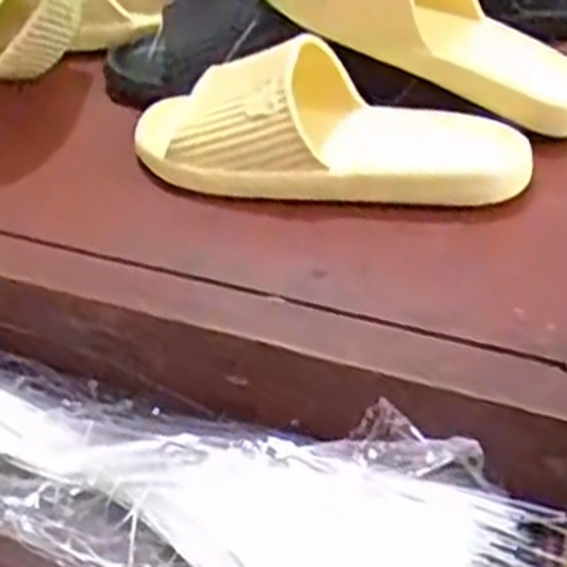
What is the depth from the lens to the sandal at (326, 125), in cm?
59.1
